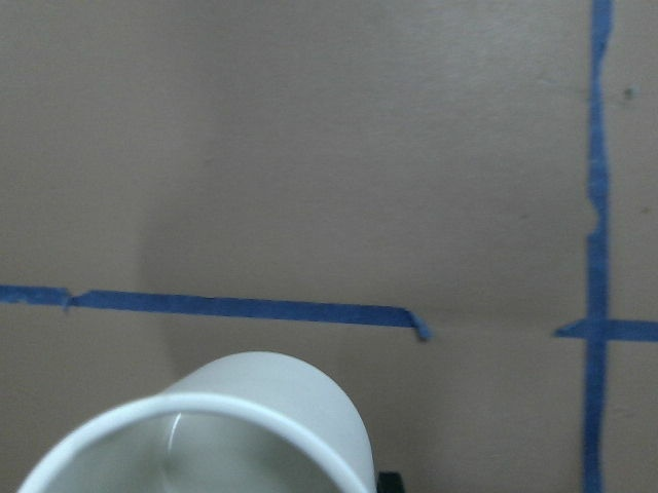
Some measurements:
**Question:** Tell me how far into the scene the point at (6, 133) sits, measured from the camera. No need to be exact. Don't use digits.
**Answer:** Twenty-six centimetres.

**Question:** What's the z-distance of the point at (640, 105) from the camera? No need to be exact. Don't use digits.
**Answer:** Twenty-two centimetres.

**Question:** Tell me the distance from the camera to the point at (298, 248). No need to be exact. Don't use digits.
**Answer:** Twenty-four centimetres.

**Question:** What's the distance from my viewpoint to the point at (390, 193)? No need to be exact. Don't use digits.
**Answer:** Twenty-three centimetres.

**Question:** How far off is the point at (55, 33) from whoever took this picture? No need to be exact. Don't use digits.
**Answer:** Twenty-five centimetres.

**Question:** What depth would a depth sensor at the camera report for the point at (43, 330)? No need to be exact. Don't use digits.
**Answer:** Twenty-five centimetres.

